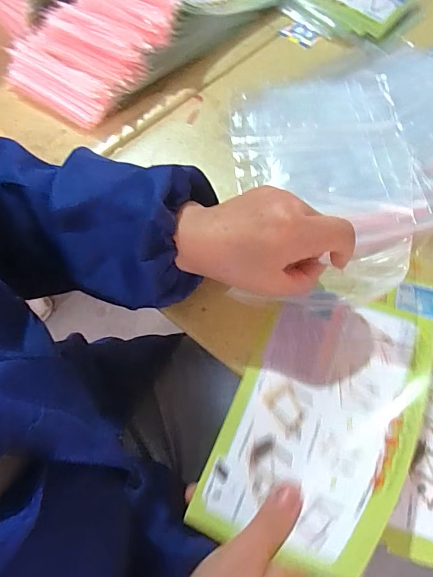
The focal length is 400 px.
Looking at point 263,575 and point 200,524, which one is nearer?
point 263,575

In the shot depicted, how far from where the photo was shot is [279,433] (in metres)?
0.33

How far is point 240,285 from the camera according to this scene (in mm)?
319

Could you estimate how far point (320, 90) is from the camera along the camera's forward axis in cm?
49.1

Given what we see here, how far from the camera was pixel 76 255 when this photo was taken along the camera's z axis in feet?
1.08

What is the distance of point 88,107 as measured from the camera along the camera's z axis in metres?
0.48

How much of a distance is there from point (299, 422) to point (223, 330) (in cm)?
9.7

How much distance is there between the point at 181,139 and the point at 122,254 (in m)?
0.21

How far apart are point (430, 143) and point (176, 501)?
1.593 feet

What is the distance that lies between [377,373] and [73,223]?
27.0cm

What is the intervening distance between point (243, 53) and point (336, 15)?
153 millimetres

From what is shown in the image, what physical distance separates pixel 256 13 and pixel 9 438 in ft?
2.03

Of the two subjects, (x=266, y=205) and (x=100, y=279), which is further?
(x=100, y=279)

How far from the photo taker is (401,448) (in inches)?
11.26

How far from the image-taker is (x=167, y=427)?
48.7 cm

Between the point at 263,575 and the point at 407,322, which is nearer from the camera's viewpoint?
the point at 263,575

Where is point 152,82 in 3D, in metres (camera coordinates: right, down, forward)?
(-0.081, -0.273, 0.508)

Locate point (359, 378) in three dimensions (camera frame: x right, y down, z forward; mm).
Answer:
(119, 71, 327)

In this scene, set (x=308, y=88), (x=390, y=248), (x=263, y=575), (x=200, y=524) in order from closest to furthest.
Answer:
(x=263, y=575) → (x=200, y=524) → (x=390, y=248) → (x=308, y=88)

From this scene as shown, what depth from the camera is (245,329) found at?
357 mm

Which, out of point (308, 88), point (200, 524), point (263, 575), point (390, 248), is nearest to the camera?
point (263, 575)

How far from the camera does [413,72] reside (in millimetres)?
481

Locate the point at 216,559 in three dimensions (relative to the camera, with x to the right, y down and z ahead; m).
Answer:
(0.003, 0.166, 0.277)
